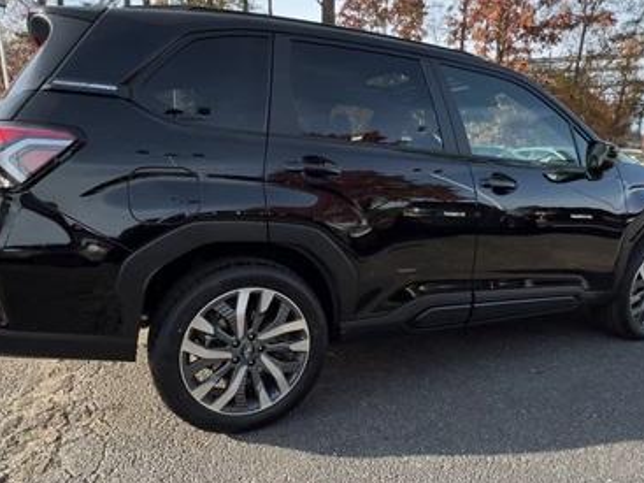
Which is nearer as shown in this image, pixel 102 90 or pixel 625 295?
pixel 102 90

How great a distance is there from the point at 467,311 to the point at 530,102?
4.43ft

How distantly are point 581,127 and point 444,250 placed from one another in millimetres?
1376

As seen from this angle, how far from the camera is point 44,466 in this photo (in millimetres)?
2360

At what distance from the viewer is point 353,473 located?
7.69ft

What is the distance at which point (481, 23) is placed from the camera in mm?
14874

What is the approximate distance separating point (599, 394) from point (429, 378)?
0.95 meters

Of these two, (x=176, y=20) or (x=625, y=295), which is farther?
(x=625, y=295)

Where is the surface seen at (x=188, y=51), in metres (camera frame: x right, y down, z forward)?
(-0.58, -0.83, 2.45)

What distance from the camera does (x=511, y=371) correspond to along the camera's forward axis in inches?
130

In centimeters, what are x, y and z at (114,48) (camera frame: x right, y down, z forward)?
(-86, -80, 235)

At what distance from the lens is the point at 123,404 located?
2.84 meters

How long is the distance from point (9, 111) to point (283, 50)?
1.19 m

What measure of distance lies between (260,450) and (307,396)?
49 centimetres

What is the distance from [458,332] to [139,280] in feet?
7.83

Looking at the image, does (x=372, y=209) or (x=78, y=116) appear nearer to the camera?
(x=78, y=116)

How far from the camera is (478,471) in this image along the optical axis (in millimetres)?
2368

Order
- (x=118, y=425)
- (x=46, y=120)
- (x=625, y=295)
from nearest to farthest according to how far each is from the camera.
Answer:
(x=46, y=120) < (x=118, y=425) < (x=625, y=295)

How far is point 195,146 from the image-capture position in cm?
236

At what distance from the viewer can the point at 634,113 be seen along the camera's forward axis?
22247 mm

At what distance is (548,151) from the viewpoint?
11.1 feet

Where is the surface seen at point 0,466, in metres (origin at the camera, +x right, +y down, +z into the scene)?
(-1.36, 0.96, 2.35)

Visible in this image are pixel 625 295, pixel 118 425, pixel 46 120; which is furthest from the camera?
pixel 625 295
